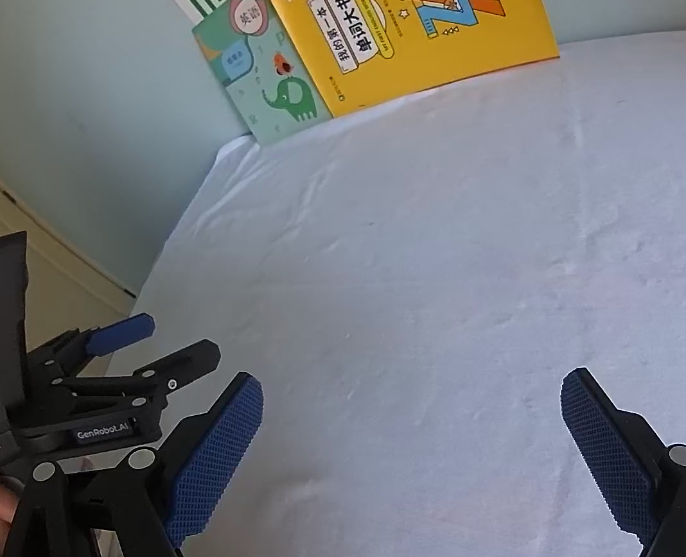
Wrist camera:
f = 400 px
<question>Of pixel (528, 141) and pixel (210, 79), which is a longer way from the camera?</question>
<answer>pixel (210, 79)</answer>
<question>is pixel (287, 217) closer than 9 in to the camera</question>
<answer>No.</answer>
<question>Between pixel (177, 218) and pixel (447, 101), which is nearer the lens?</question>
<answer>pixel (447, 101)</answer>
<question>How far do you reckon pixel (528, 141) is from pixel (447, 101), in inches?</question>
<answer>5.7</answer>
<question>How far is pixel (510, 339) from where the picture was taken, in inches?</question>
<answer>9.0</answer>
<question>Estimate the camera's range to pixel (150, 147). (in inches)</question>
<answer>32.4</answer>
